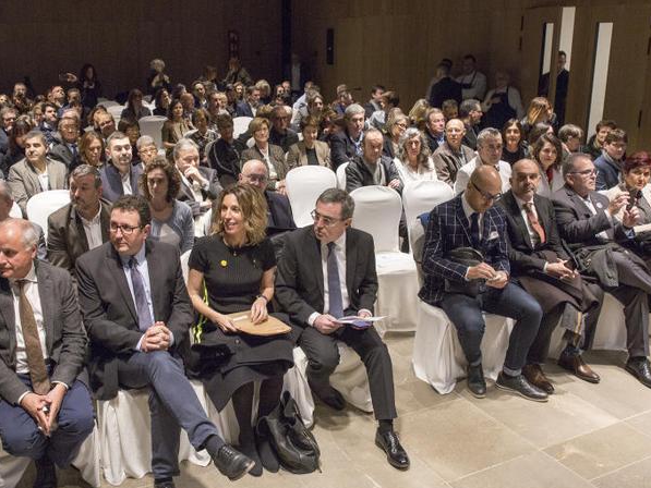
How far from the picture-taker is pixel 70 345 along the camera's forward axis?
314cm

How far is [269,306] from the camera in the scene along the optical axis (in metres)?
3.80

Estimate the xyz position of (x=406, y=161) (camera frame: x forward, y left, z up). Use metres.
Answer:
(6.14, -0.70, 0.72)

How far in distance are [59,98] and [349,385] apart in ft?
25.4

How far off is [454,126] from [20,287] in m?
4.37

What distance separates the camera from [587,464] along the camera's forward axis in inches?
141

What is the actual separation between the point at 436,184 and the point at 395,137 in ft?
6.67

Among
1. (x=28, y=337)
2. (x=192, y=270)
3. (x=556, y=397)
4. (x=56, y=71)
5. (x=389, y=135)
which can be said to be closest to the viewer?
(x=28, y=337)

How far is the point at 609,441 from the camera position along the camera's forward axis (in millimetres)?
3799

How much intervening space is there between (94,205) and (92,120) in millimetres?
3943

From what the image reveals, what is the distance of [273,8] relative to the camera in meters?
16.1

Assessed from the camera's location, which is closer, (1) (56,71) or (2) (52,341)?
(2) (52,341)

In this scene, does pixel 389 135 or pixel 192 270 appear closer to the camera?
pixel 192 270

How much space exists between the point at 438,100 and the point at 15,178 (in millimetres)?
7483

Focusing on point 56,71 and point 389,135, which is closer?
point 389,135

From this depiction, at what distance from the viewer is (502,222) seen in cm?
430

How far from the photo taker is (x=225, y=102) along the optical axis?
923 centimetres

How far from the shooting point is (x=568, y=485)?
11.2 ft

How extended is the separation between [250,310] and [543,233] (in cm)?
204

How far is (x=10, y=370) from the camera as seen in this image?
2996mm

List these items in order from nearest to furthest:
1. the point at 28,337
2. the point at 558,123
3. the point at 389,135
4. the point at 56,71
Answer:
1. the point at 28,337
2. the point at 389,135
3. the point at 558,123
4. the point at 56,71

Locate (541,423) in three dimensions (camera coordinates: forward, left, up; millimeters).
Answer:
(3957, -1199, -1002)

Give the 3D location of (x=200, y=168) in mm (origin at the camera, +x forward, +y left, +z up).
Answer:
(5550, 1019, 616)
